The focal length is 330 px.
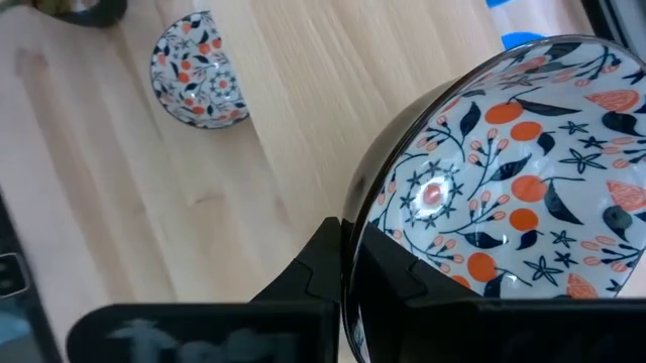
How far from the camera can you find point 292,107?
0.768ft

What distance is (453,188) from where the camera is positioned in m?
0.149

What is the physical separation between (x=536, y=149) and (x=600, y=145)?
24mm

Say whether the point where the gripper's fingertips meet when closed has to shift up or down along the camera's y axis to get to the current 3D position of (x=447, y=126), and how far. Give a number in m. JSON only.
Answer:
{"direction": "up", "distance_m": 0.041}

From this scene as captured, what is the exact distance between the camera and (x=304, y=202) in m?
0.230

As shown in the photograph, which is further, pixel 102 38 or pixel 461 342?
pixel 102 38

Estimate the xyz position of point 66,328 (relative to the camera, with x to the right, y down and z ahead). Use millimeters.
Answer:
(-289, 165, 367)

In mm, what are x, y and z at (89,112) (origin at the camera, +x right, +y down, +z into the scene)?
(-269, -80, 376)

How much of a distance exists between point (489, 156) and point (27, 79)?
1.590 ft

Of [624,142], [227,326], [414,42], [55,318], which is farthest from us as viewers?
[55,318]

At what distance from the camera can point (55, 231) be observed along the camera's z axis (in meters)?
0.369

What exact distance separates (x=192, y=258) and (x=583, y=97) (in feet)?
1.219

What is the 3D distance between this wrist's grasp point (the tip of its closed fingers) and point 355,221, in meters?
0.021

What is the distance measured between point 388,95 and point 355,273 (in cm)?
17.5

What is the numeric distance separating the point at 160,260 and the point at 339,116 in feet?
0.904

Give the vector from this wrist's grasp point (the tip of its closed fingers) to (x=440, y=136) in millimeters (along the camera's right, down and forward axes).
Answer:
(38, -37, 27)

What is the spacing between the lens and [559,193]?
0.148 meters

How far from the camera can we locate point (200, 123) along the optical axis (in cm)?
32.7

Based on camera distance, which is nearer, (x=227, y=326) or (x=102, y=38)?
(x=227, y=326)

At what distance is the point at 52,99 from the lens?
1.232 ft

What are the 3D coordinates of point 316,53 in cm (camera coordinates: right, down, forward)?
(-0.4, -9.2, 23.7)

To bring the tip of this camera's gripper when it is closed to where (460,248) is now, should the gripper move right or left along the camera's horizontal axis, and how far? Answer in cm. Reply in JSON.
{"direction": "right", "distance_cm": 5.4}

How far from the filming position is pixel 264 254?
0.377 m

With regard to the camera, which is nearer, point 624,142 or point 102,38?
point 624,142

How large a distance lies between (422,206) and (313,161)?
0.104 metres

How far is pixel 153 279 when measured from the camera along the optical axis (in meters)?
0.372

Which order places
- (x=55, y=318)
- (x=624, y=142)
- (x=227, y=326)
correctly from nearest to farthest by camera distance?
(x=227, y=326) → (x=624, y=142) → (x=55, y=318)
